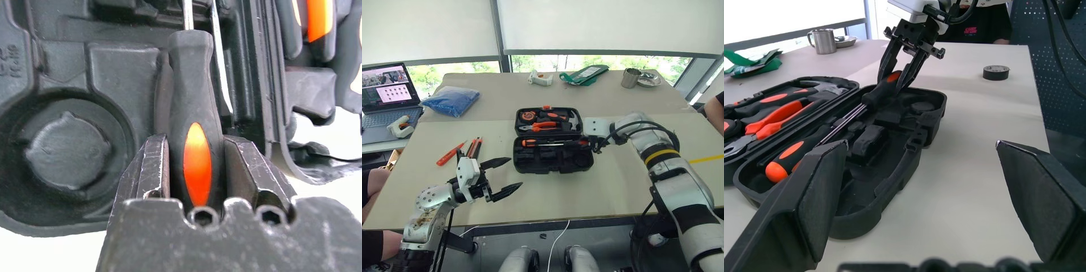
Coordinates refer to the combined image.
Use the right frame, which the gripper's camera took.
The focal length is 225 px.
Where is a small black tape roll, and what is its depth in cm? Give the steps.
Location: (996, 72)
Endpoints: (983, 73), (1008, 73)
Span in pixels = 1008 - 983 = 25 px
Actual span: about 4.9 cm
Depth = focal length * actual span / span in pixels = 225 * 4.9 / 25 = 44.1 cm
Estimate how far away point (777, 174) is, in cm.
19.9
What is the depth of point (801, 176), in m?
0.07
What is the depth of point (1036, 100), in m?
0.35
